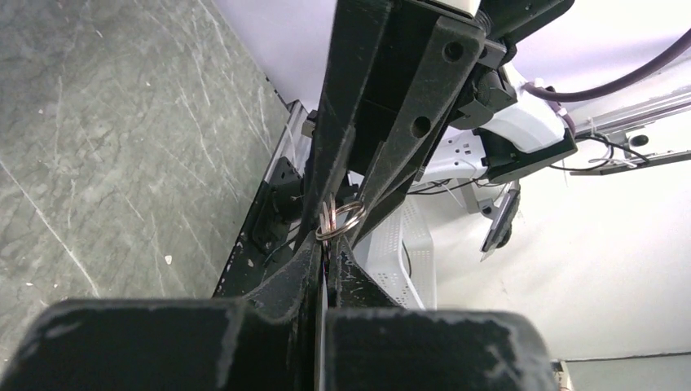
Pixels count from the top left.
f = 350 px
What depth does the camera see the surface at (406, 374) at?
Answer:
3.0cm
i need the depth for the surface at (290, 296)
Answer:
8.2cm
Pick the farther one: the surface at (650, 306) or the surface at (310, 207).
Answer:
The surface at (650, 306)
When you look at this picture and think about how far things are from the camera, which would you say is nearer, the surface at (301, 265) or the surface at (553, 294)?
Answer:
The surface at (301, 265)
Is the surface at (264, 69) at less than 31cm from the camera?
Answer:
No
